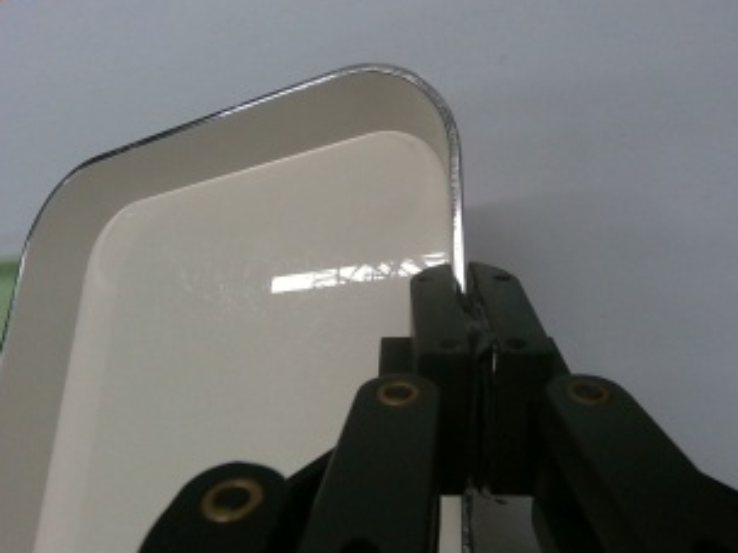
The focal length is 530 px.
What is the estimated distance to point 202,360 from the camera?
0.591ft

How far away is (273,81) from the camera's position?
23.8 cm

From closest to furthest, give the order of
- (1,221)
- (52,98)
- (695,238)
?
(695,238), (1,221), (52,98)

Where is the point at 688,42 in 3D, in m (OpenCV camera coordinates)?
(0.097, -0.072, 0.152)

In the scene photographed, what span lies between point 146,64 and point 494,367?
287 millimetres

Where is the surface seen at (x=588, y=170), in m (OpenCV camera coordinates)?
(0.066, -0.032, 0.153)

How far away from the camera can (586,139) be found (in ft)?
0.52

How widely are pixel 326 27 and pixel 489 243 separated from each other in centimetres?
13.7

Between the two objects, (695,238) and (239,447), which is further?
(239,447)

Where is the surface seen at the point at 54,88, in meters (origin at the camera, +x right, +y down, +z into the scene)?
(-0.188, -0.113, 0.333)

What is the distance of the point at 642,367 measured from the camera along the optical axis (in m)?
0.13

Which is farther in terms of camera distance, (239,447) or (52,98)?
(52,98)

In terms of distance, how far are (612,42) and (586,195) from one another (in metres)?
0.06

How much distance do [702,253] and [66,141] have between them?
31.2cm

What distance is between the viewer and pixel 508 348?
3.01 inches

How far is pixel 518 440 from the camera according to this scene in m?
0.08

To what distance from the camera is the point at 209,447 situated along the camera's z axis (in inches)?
6.58

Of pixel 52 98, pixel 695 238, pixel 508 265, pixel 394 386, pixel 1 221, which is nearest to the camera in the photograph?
pixel 394 386

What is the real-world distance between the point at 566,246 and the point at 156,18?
27.6 cm

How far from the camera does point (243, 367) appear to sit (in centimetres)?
17.2

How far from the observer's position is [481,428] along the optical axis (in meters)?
0.08

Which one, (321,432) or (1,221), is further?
(1,221)

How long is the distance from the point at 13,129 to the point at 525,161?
12.58 inches
